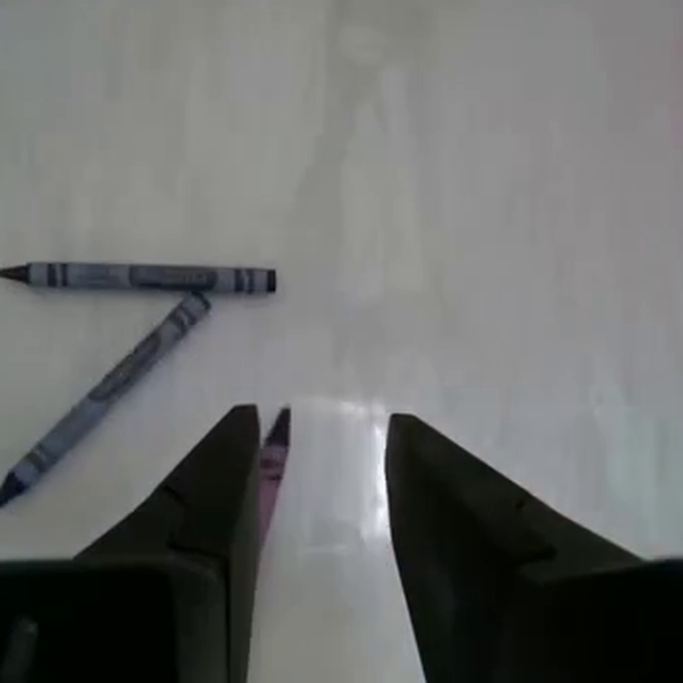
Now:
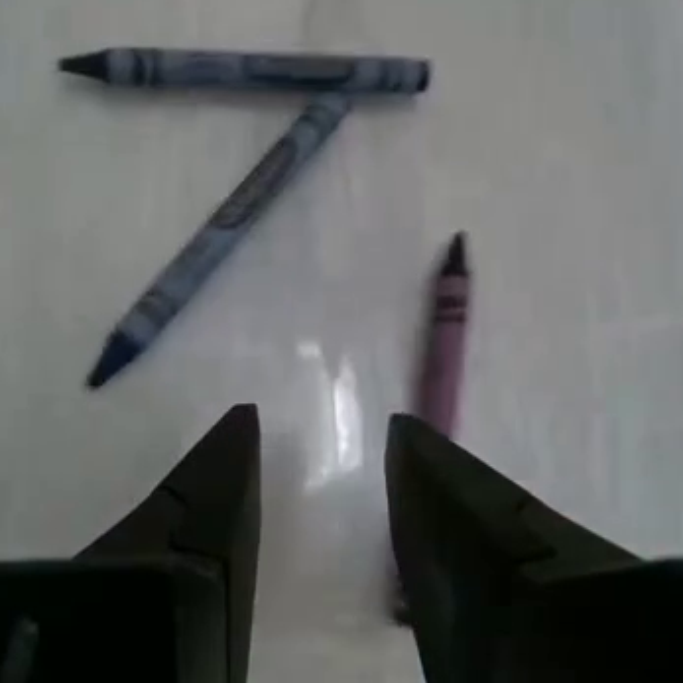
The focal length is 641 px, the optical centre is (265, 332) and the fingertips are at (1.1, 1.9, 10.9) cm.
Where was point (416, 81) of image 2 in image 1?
[265, 285]
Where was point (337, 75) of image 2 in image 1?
[201, 282]
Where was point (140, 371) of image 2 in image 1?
[27, 502]
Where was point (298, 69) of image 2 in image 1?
[171, 278]
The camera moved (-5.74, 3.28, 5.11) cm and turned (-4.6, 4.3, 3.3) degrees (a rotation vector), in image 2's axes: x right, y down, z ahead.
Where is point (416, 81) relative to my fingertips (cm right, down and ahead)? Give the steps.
In image 1: (265, 285)
Lens distortion: small
Corrected for the turn = (265, 285) rotated by (4.6, -4.3, -3.3) degrees = (212, 234)
Disparity in x = 212 − 416 = -204 px
Pixels from centre = 212 − 265 = -53 px
Depth = (focal length × move right − pixels from centre × move ahead) ÷ disparity = (641 × (-5.74) − (-53) × 5.11) ÷ (-204) = (-3679.34 − (-270.83)) ÷ (-204) = -3408.51 ÷ (-204) = 16.7 cm
Right of the camera = (x − centre x) × depth ÷ focal length = (416 − 265) × 16.7 ÷ 641 = 3.9 cm
Down from the camera = (y − centre y) × depth ÷ focal length = (81 − 332) × 16.7 ÷ 641 = -6.5 cm
Offset = (right, down, depth) − fingertips = (3.9, -6.5, 16.7) − (1.1, 1.9, 10.9) = (2.8, -8.4, 5.8) cm
Between the fingers? no
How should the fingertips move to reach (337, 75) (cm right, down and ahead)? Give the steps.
In image 1: (201, 282)
Lens distortion: small
Corrected for the turn = (201, 282) rotated by (4.6, -4.3, -3.3) degrees = (147, 234)
Disparity in x = 147 − 337 = -190 px
Pixels from centre = 147 − 265 = -118 px
Depth = (focal length × move right − pixels from centre × move ahead) ÷ disparity = (641 × (-5.74) − (-118) × 5.11) ÷ (-190) = (-3679.34 − (-602.98)) ÷ (-190) = -3076.36 ÷ (-190) = 16.2 cm
Right of the camera = (x − centre x) × depth ÷ focal length = (337 − 265) × 16.2 ÷ 641 = 1.8 cm
Down from the camera = (y − centre y) × depth ÷ focal length = (75 − 332) × 16.2 ÷ 641 = -6.5 cm
Offset = (right, down, depth) − fingertips = (1.8, -6.5, 16.2) − (1.1, 1.9, 10.9) = (0.7, -8.4, 5.3) cm
Between the fingers? no
